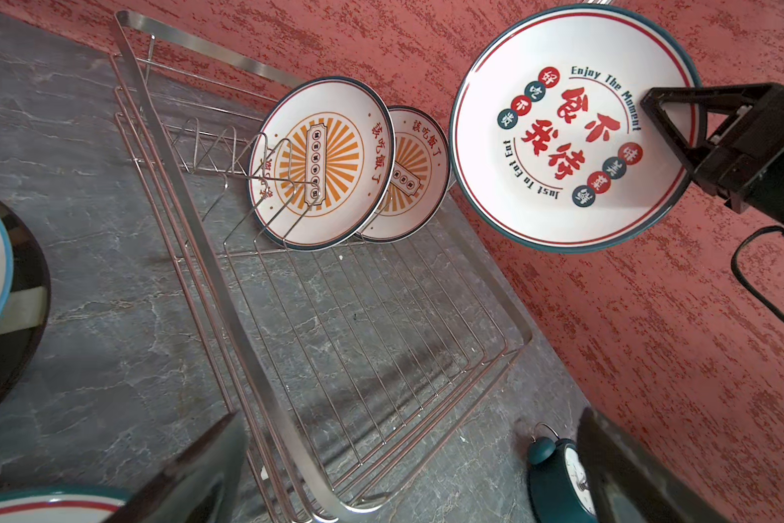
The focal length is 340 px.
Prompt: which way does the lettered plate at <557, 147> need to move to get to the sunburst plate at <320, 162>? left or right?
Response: left

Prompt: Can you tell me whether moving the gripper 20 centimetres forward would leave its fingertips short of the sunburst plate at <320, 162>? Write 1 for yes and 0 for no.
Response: 1

